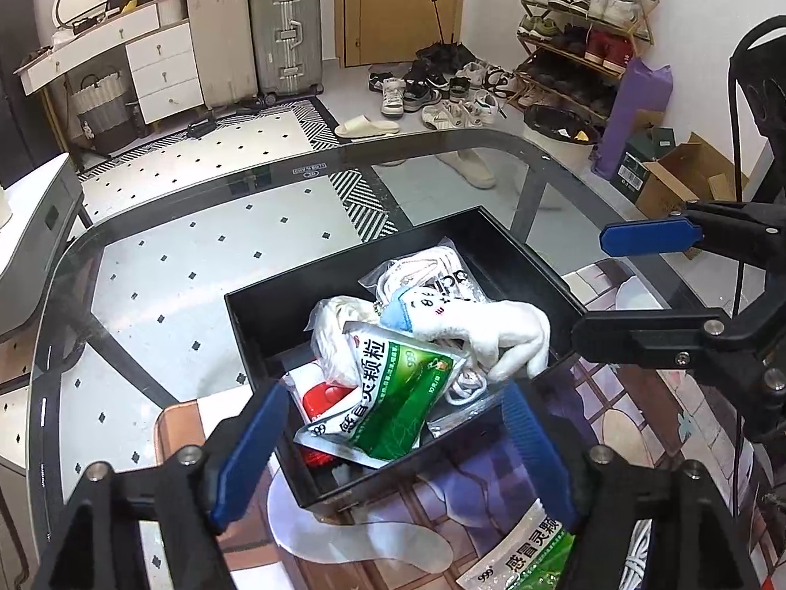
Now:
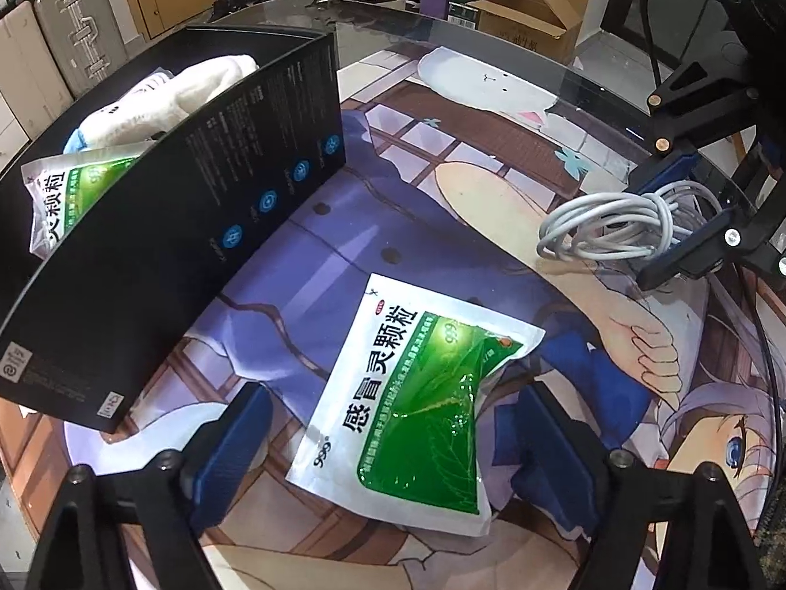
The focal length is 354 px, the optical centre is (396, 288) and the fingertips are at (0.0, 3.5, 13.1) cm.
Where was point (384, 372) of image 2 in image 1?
[539, 545]
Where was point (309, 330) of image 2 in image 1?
[501, 504]
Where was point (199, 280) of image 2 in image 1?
[438, 451]
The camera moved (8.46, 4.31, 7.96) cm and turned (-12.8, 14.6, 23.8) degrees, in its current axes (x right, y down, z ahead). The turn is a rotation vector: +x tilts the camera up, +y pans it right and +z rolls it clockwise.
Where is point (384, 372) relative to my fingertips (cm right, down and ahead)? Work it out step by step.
In image 1: (539, 545)
Lens distortion: too large to triangulate
Depth ≈ 11.3 cm
Right of the camera = (x - centre x) * depth / focal length = (384 - 396) * 11.3 / 354 = -0.4 cm
Down from the camera = (y - centre y) * depth / focal length = (372 - 288) * 11.3 / 354 = 2.7 cm
From the fingertips = (right, down, depth) - fingertips = (-0.4, 2.7, 11.3) - (0.0, 3.5, 13.1) = (-0.4, -0.8, -1.8) cm
Would the fingertips close on that exact spot? maybe
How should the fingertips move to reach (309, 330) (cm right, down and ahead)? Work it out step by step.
In image 1: (501, 504)
Lens distortion: too large to triangulate
Depth ≈ 13.1 cm
Right of the camera = (x - centre x) * depth / focal length = (309 - 396) * 13.1 / 354 = -3.2 cm
Down from the camera = (y - centre y) * depth / focal length = (330 - 288) * 13.1 / 354 = 1.6 cm
From the fingertips = (right, down, depth) - fingertips = (-3.2, 1.6, 13.1) - (0.0, 3.5, 13.1) = (-3.2, -1.9, 0.0) cm
Would the fingertips close on that exact spot? maybe
